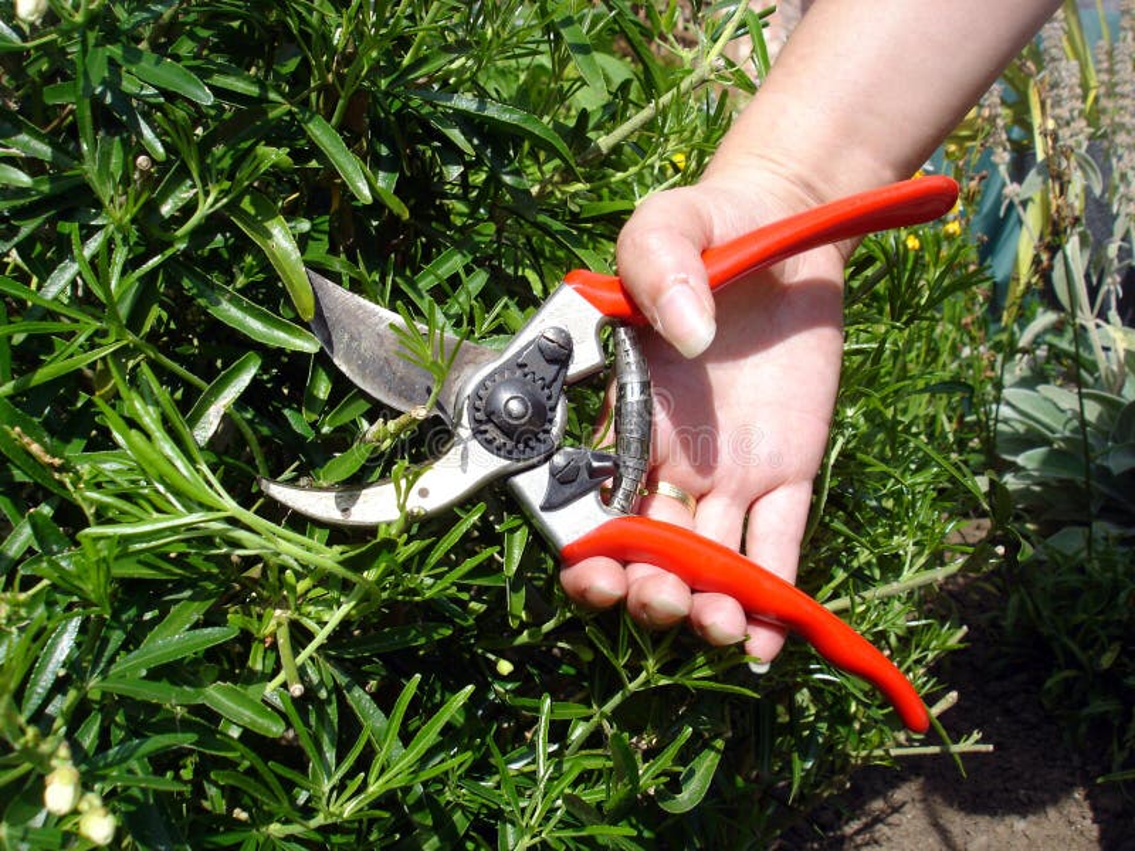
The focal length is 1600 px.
Prompt: What width must the gripper clear to close on the curved cutting blade located at x=388, y=351, in millimetres?
Response: 22 mm.

Prompt: Edge to edge, how wide is the pruning shears?
A) 41 mm
B) 84 mm
Response: B) 84 mm

Prompt: Between the two, the pruning shears and the red shear handle located at x=790, y=238, which is the larger?
A) the red shear handle
B) the pruning shears
Response: B) the pruning shears

Prompt: I'm curious how long the metal blade located at x=399, y=494 is.
A) 117 mm
B) 40 mm
C) 69 mm
D) 24 mm
Response: C) 69 mm

Prompt: I need to know which is nearer the camera, the pruning shears or the metal blade located at x=399, y=494.
A) the pruning shears
B) the metal blade
Response: B) the metal blade

Prompt: If you stretched a string from the pruning shears located at x=534, y=427 straight to the red shear handle located at x=790, y=238, how long would it be?
A) 277 mm
B) 100 mm
C) 166 mm
Response: B) 100 mm

